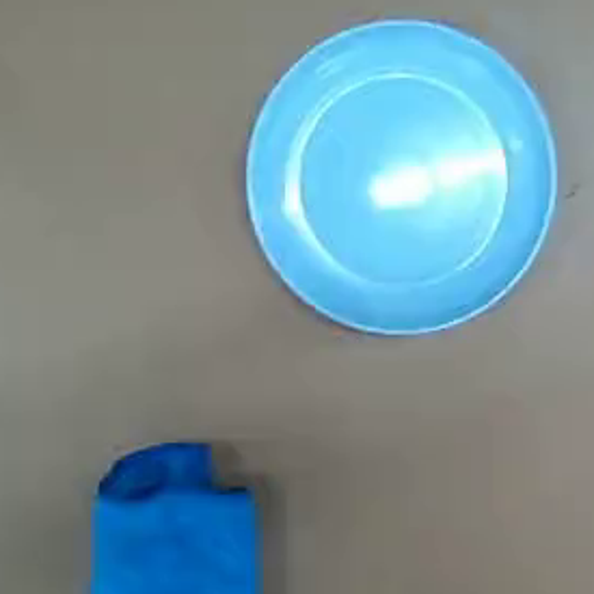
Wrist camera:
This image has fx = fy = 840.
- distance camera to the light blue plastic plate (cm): 54.6
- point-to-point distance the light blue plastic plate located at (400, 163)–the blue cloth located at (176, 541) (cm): 29.0
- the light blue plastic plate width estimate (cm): 19.6
